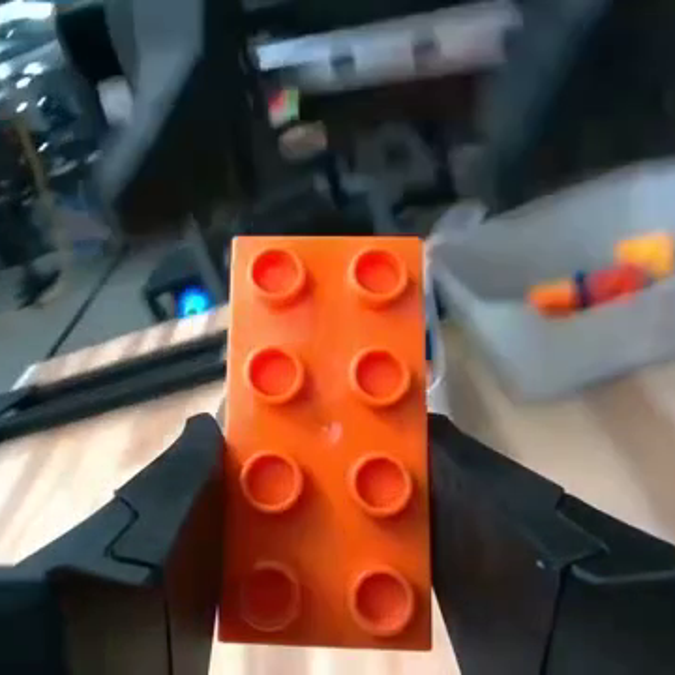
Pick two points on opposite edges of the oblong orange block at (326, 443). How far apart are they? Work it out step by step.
Actual size ≈ 3.0 cm
Edges: (225, 443), (426, 443)
Size in the image = 426 - 225 = 201 px
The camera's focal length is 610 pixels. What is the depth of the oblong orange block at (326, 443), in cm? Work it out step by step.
Depth = focal length · actual size / size in the image = 610 · 3.0 / 201 = 9.1 cm
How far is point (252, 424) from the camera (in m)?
0.093
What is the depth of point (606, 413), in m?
0.371
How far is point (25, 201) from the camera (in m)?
4.333
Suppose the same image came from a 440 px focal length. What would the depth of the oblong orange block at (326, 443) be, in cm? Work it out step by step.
Depth = focal length · actual size / size in the image = 440 · 3.0 / 201 = 6.6 cm
